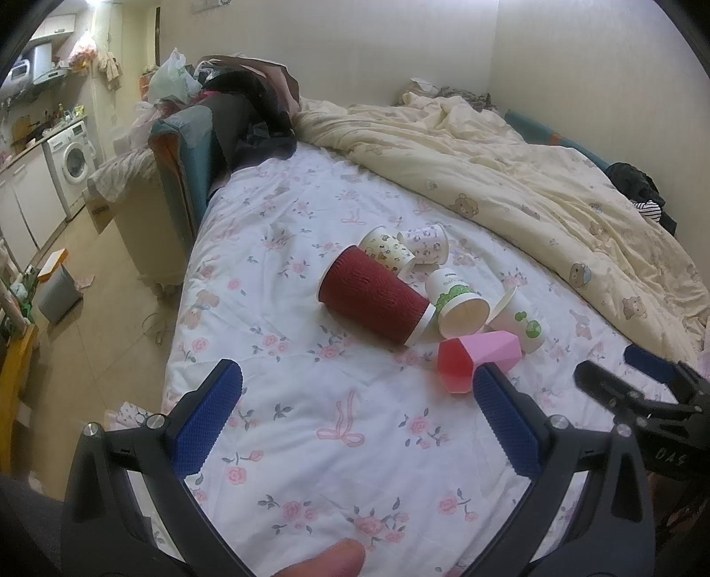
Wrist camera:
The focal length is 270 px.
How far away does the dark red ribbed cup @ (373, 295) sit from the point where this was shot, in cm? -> 31 cm
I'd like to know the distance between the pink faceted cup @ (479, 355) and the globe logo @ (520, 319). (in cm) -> 11 cm
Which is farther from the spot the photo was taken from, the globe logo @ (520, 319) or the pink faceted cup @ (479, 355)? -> the globe logo
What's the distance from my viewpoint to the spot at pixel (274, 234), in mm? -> 453 mm
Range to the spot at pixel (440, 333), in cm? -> 35 cm
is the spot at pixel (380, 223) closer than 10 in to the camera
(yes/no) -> no
